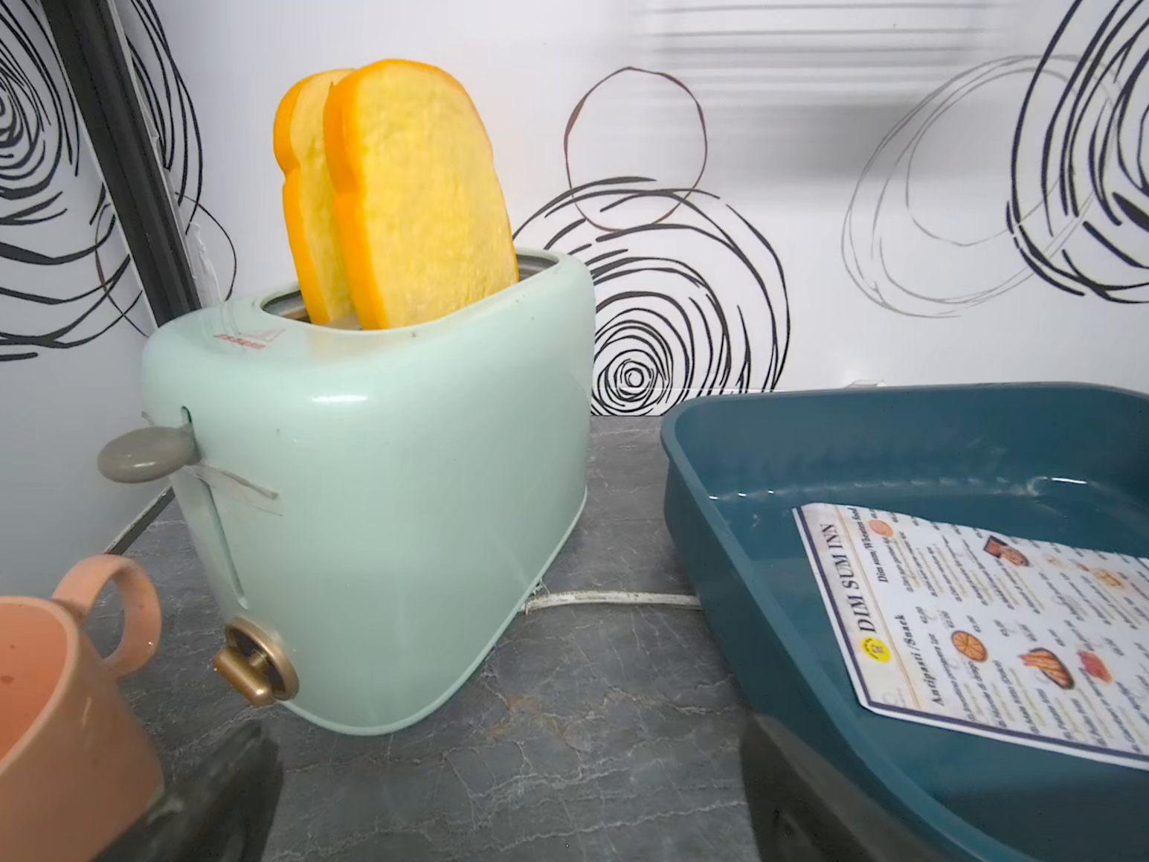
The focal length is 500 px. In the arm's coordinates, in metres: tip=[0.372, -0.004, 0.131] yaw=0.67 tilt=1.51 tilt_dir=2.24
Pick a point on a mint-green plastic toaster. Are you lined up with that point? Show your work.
Mint-green plastic toaster: at (375, 462)
Going straight down, the gripper lands: below the image
Error right in the image ≈ -0.041 m
Error up in the image ≈ 0.077 m
Image right, in the arm's axes = (cos(yaw), sin(yaw)) = (cos(0.67), sin(0.67)) = (0.784, 0.621)
Image up, in the arm's axes = (-sin(yaw), cos(yaw)) = (-0.621, 0.784)
Move = error right × image right + error up × image up = -0.041 × (0.784, 0.621) + 0.077 × (-0.621, 0.784) = (-0.080, 0.035) m
Goal = tip + move = (0.372, -0.004) + (-0.080, 0.035) = (0.292, 0.031) m
Length of the move = √((-0.080)² + 0.035²) = 0.087 m
Lined up (within 0.02 m)? 0.087 ≥ 0.02, so no
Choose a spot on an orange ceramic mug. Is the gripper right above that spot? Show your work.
Orange ceramic mug: at (18, 797)
Going straight down, the gripper lands: below the image
Error right in the image ≈ -0.128 m
Error up in the image ≈ 0.013 m
Image right, in the arm's axes = (cos(yaw), sin(yaw)) = (cos(0.67), sin(0.67)) = (0.784, 0.621)
Image up, in the arm's axes = (-sin(yaw), cos(yaw)) = (-0.621, 0.784)
Move = error right × image right + error up × image up = -0.128 × (0.784, 0.621) + 0.013 × (-0.621, 0.784) = (-0.108, -0.069) m
Goal = tip + move = (0.372, -0.004) + (-0.108, -0.069) = (0.264, -0.073) m
Length of the move = √((-0.108)² + (-0.069)²) = 0.128 m
Lined up (within 0.02 m)? 0.128 ≥ 0.02, so no
